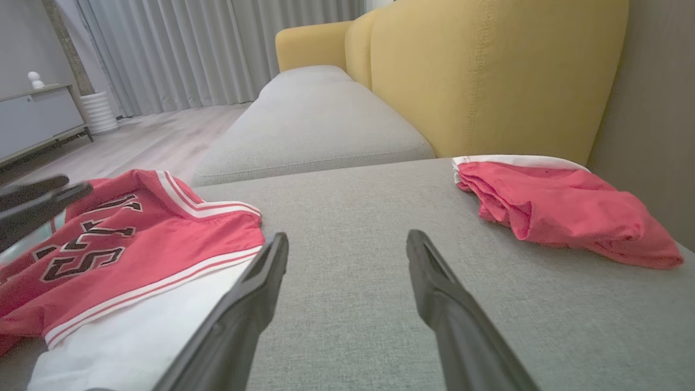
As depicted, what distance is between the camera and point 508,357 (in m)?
0.059

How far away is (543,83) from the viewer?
1.794 ft

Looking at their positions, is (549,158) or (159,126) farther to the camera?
(159,126)

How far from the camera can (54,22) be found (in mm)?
2502

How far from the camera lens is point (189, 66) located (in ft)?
11.012

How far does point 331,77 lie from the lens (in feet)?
5.528

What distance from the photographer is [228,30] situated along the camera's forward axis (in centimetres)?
323.3

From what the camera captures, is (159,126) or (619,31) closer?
(619,31)

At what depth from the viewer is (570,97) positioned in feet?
1.844

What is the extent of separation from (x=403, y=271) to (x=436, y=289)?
166 mm

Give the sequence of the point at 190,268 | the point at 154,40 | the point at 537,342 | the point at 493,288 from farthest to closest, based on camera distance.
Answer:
the point at 154,40 → the point at 190,268 → the point at 493,288 → the point at 537,342

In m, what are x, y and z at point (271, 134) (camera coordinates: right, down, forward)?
(-0.183, -0.147, 0.716)

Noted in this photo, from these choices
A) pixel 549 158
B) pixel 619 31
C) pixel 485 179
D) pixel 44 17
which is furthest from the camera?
pixel 44 17

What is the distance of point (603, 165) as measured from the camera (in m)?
0.617

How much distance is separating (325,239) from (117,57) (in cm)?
415.0

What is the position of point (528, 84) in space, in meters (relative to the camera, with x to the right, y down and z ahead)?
(0.329, -0.201, 0.546)

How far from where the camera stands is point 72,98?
238.3 centimetres

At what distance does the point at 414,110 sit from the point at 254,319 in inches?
33.28

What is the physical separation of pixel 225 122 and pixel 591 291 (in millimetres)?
2868

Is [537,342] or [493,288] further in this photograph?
[493,288]

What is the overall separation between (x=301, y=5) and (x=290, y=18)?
0.177 meters

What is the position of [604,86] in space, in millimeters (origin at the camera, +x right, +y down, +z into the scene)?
(487, -206, 561)

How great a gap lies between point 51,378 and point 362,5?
12.575 feet
